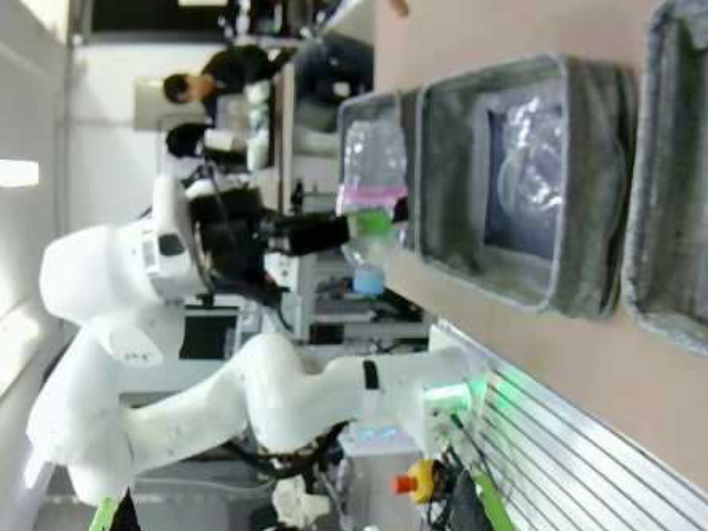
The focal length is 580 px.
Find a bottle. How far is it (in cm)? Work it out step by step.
Pixel: (370, 192)
Endpoints: (339, 202), (394, 208)
Size in the image = √((394 − 339)² + (208 − 202)²) = 55 px
Physical size ≈ 5.3 cm
Depth = focal length × physical size ÷ size in the image = 580 × 5.3 ÷ 55 = 55.9 cm
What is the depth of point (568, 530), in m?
0.700
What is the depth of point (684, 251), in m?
0.338
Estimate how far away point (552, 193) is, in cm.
52.0
